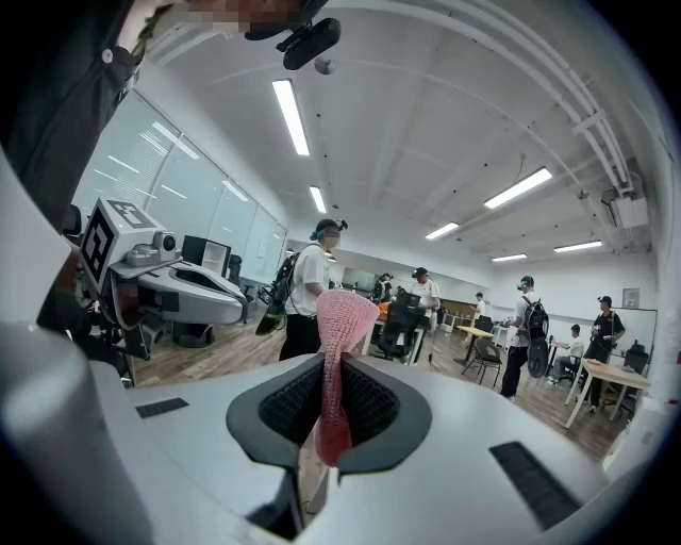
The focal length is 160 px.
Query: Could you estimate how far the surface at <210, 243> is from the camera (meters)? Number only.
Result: 1.488
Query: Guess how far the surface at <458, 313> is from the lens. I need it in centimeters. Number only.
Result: 542.5
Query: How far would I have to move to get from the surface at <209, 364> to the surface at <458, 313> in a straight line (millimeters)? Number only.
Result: 7363
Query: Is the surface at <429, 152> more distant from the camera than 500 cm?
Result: No.
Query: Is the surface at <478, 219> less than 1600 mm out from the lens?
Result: No.
